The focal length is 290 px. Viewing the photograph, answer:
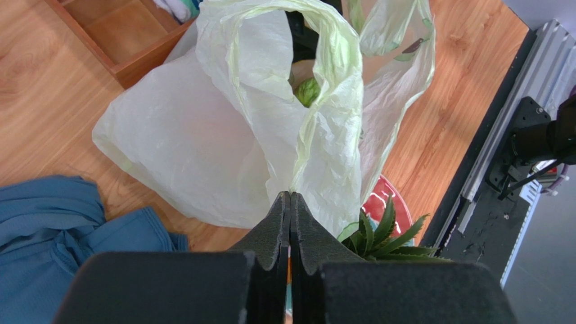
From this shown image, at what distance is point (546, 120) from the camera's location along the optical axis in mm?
540

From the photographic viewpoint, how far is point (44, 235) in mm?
268

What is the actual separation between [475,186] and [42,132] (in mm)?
613

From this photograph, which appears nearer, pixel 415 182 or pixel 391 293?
pixel 391 293

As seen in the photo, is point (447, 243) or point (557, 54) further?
point (557, 54)

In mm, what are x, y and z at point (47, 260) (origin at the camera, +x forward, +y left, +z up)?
(258, 218, -85)

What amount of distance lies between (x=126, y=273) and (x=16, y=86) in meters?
0.422

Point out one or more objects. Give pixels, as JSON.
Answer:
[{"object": "plate", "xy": [398, 208]}, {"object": "green bumpy fruit", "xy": [308, 91]}]

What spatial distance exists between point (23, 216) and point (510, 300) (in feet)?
2.139

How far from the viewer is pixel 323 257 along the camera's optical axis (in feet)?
0.246

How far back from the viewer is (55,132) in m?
0.327

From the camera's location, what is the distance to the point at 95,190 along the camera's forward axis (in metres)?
0.318

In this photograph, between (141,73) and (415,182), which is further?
(415,182)

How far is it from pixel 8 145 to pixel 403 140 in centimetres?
50.4

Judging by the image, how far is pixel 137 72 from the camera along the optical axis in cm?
33.9

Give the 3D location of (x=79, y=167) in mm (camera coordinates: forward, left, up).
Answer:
(329, 242, -3)

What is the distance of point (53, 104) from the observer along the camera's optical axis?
330mm

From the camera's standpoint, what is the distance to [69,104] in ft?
1.098
